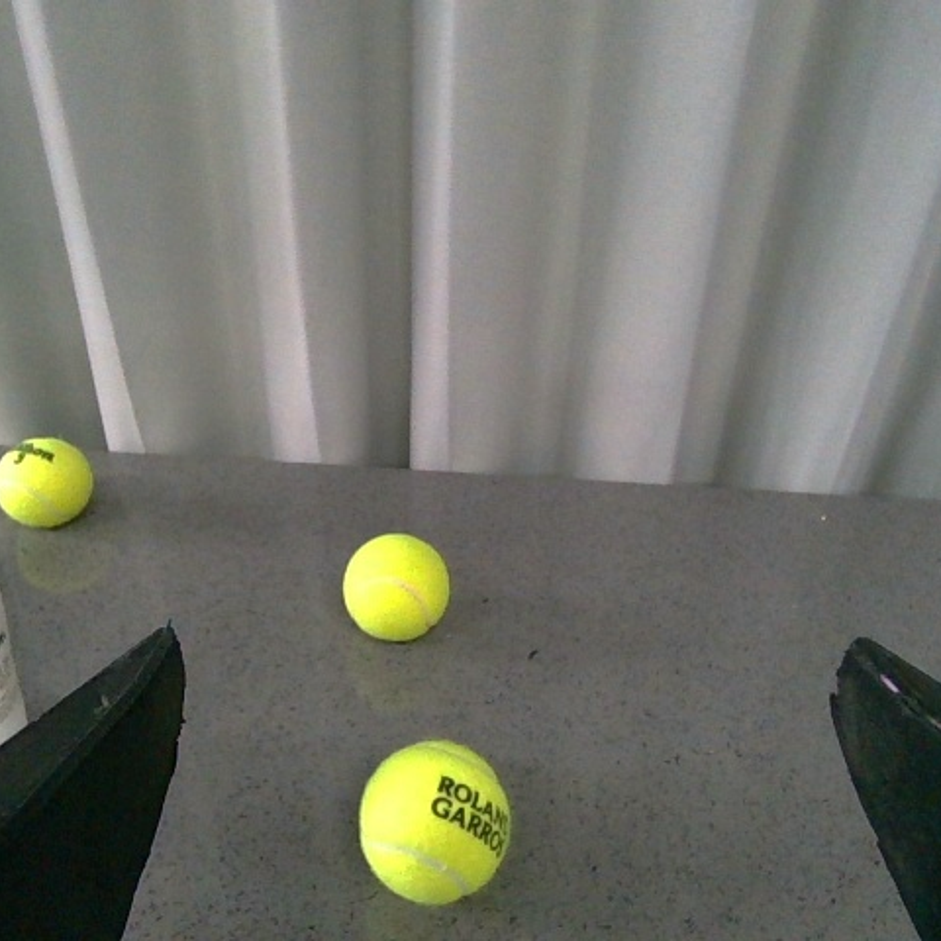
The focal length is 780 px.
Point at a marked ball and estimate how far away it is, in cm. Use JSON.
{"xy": [42, 479], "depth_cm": 57.7}
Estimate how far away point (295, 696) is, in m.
0.463
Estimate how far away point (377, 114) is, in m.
0.575
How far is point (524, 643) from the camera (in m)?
0.508
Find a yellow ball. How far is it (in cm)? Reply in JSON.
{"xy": [434, 814], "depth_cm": 32.8}
